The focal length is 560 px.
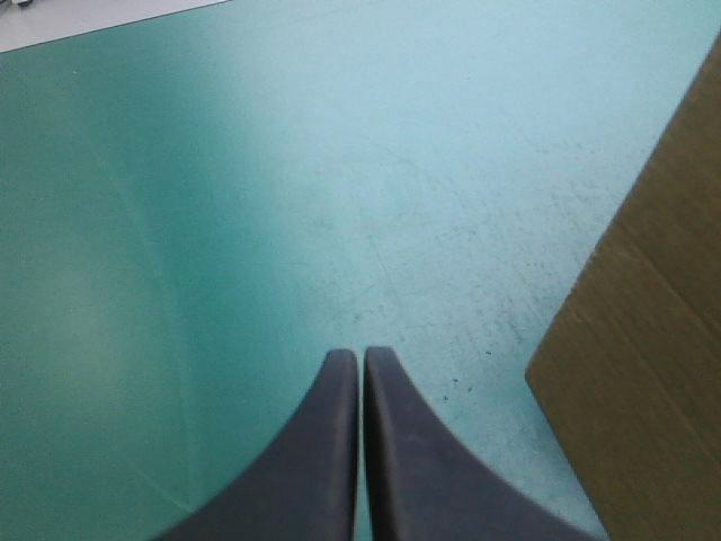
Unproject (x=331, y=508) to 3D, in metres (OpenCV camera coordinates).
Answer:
(-0.003, 0.030, 0.064)

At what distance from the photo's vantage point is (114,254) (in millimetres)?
431

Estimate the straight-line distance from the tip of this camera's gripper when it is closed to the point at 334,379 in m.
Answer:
0.022

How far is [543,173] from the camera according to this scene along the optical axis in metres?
0.457

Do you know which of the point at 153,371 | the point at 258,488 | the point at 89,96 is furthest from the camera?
the point at 89,96

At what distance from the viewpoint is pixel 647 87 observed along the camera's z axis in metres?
0.502

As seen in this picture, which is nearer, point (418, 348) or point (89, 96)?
point (418, 348)

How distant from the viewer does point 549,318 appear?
0.390 m

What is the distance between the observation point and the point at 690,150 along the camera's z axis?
170 millimetres

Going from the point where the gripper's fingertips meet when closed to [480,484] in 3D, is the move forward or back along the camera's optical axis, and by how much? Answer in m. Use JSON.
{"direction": "back", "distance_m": 0.051}

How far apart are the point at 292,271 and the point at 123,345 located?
0.128 meters

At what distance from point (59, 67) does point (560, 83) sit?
475mm

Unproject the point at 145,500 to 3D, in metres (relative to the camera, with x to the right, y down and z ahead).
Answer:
(-0.126, 0.155, 0.338)

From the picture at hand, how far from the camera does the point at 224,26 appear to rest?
0.570m

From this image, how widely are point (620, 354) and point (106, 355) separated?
1.057 feet

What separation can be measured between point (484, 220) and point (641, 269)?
0.747ft

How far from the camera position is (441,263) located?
1.366 feet

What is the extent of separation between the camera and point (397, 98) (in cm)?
50.8

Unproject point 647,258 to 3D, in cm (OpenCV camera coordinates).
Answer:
(10.5, 0.6, 20.4)

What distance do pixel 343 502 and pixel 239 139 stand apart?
1.478 ft

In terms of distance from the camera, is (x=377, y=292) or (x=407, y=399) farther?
(x=377, y=292)

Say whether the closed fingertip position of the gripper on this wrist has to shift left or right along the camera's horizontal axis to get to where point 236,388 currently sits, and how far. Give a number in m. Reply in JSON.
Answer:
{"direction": "left", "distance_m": 0.081}

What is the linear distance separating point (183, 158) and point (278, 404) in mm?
233

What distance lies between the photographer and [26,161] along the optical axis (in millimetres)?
483

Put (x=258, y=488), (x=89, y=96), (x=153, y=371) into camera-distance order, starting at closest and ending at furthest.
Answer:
(x=258, y=488), (x=153, y=371), (x=89, y=96)

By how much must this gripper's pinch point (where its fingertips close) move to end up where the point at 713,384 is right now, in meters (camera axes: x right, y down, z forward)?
(0.120, 0.017, 0.071)

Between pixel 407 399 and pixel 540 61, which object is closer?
pixel 407 399
